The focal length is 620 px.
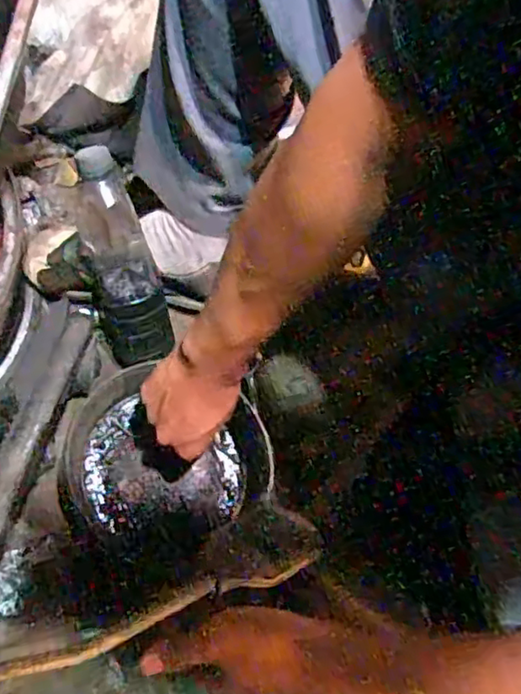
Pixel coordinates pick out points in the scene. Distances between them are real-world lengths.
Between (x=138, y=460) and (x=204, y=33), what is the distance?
410 millimetres

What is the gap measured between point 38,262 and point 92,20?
1.068ft

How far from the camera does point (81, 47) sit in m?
0.727

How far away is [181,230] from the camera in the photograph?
24.79 inches

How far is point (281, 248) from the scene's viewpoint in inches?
16.26

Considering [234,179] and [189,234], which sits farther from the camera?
[189,234]

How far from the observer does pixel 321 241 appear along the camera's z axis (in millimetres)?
406

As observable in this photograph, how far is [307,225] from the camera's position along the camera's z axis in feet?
1.308

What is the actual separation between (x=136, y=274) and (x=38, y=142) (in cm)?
26.0

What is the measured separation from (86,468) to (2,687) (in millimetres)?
208

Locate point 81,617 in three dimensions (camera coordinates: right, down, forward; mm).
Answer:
(-171, 252, 570)

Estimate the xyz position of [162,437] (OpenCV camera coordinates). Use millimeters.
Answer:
(-93, 80, 558)

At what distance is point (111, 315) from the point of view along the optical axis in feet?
1.996

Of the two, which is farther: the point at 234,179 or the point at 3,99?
the point at 234,179

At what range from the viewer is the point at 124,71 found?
2.335 ft

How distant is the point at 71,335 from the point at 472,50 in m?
0.423

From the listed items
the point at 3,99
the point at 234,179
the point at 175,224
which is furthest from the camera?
the point at 175,224

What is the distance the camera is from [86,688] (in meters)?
0.569

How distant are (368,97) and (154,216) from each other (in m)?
0.330

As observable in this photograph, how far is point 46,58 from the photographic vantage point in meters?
0.720

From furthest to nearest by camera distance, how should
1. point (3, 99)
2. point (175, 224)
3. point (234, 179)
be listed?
point (175, 224), point (234, 179), point (3, 99)

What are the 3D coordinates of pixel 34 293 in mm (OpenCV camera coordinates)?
(-257, -63, 663)
